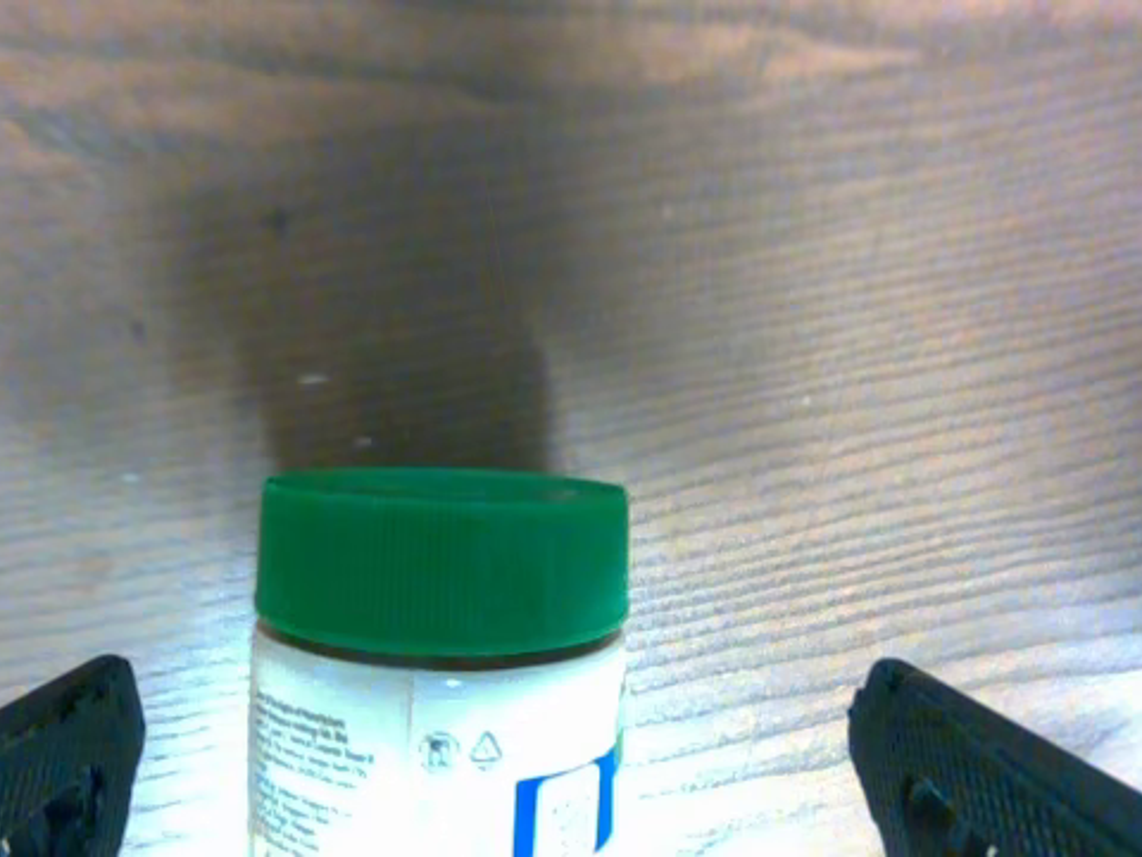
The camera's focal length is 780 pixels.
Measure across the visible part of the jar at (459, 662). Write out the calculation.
True span ≈ 5.7 cm
Opposite edges: (253, 662), (624, 662)
Span in the image = 624 - 253 = 371 px
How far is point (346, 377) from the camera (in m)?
0.170
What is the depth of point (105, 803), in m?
0.089
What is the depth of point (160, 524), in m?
0.165
